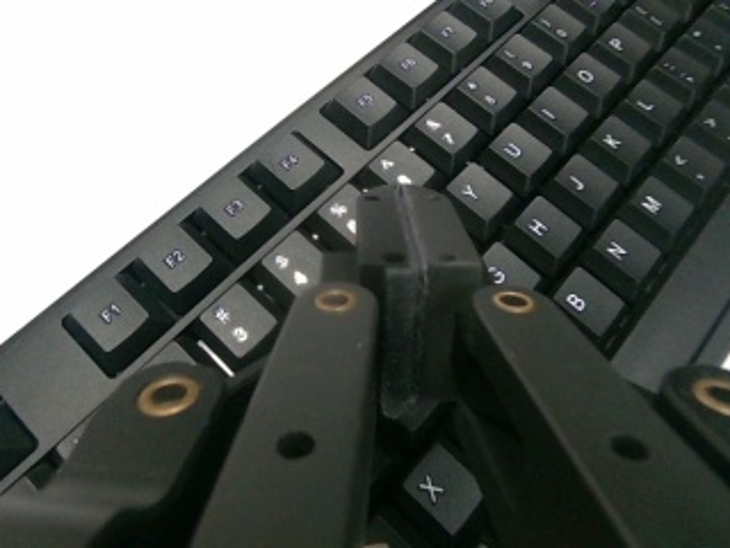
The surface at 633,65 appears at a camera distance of 149 mm.
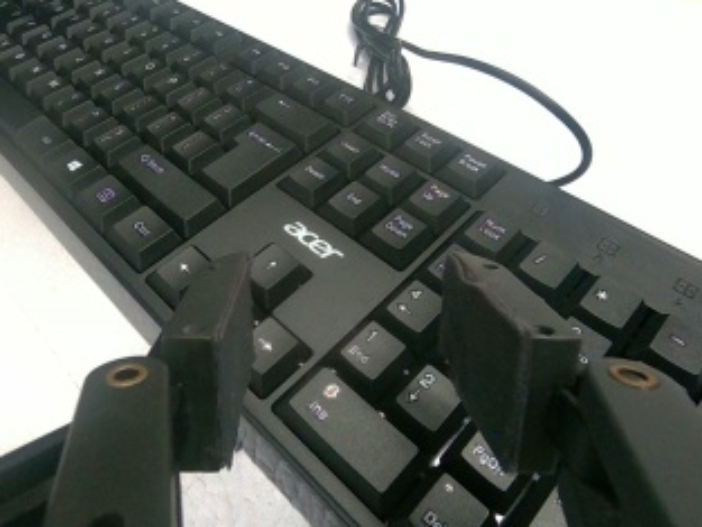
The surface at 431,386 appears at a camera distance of 126 mm.
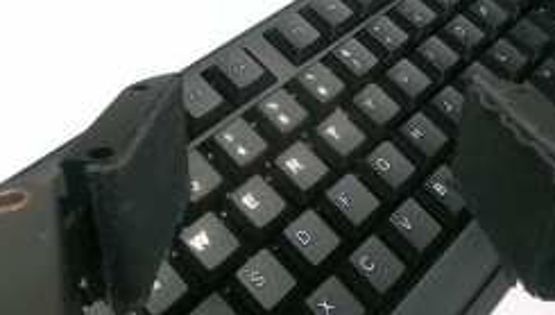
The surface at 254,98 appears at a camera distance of 170 mm.
